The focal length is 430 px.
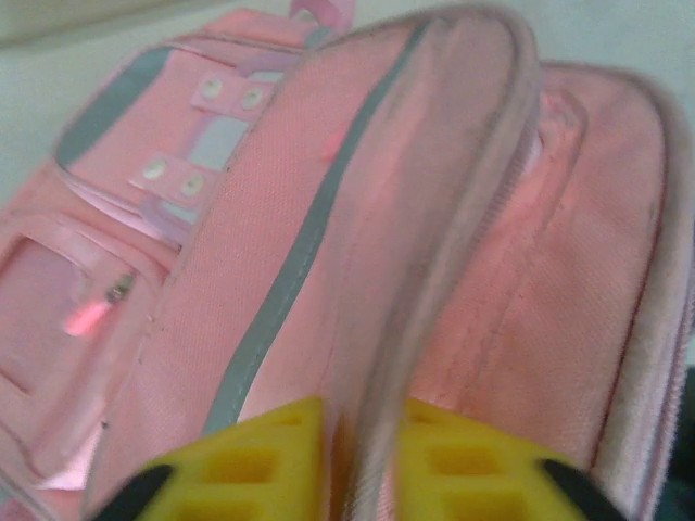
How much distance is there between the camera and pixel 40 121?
13.89 inches

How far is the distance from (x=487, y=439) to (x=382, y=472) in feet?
0.069

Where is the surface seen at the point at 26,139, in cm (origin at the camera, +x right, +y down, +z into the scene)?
(-26.4, -9.9, 34.6)

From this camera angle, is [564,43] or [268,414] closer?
[268,414]

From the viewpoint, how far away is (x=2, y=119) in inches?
13.81

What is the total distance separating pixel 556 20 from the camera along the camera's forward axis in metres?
0.429

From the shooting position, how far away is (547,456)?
6.5cm

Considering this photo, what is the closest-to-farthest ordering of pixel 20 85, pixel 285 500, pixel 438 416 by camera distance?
1. pixel 285 500
2. pixel 438 416
3. pixel 20 85

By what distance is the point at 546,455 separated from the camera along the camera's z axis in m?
0.065

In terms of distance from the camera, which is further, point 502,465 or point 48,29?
point 48,29

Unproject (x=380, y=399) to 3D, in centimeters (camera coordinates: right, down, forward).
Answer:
(0.7, 2.9, 8.7)

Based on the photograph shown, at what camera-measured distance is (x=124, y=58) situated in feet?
1.249

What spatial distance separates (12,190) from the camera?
33.0 centimetres

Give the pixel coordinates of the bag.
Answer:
(489, 272)

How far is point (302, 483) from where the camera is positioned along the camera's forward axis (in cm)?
6.0

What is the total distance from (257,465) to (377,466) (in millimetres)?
23

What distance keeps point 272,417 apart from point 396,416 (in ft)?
0.077

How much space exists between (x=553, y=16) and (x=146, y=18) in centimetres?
40.1
